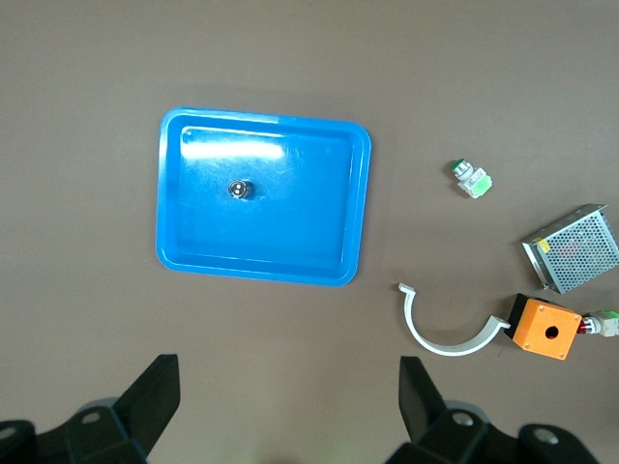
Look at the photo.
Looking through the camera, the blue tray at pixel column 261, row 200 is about 63 cm away.
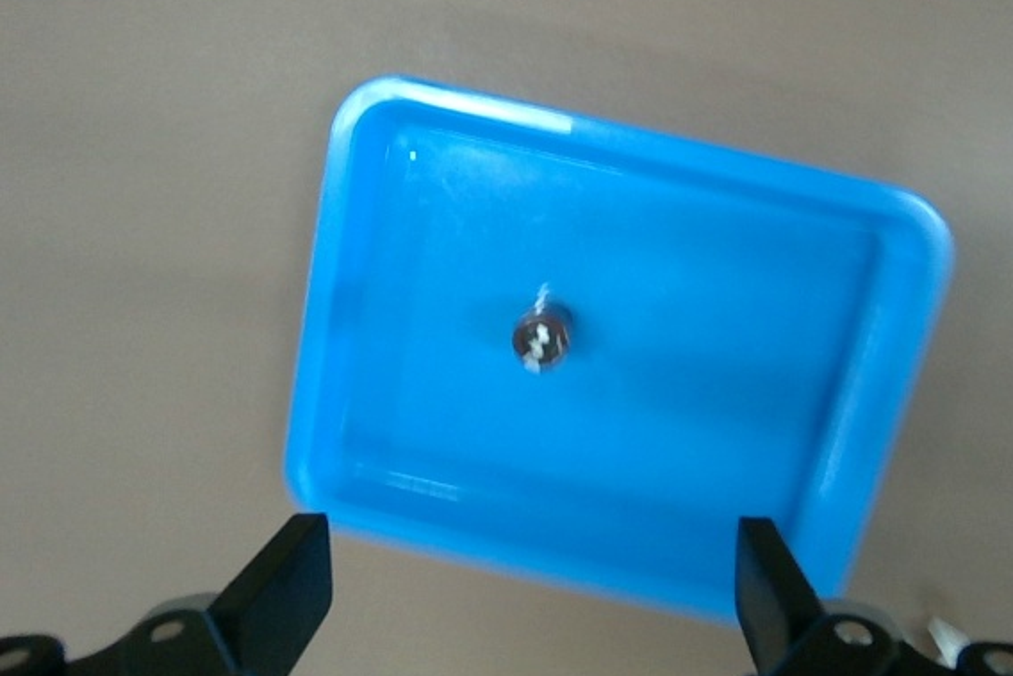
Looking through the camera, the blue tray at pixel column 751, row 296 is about 40 cm away.
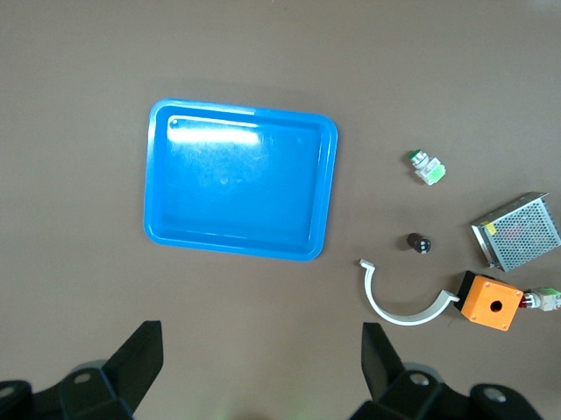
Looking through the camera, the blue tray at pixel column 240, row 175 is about 63 cm away.
